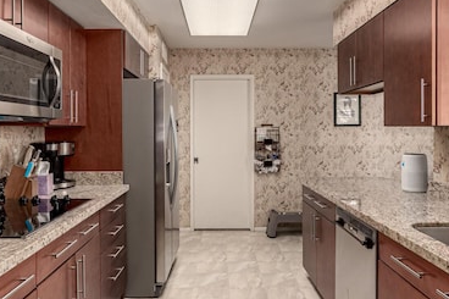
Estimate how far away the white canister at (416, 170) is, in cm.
269.5
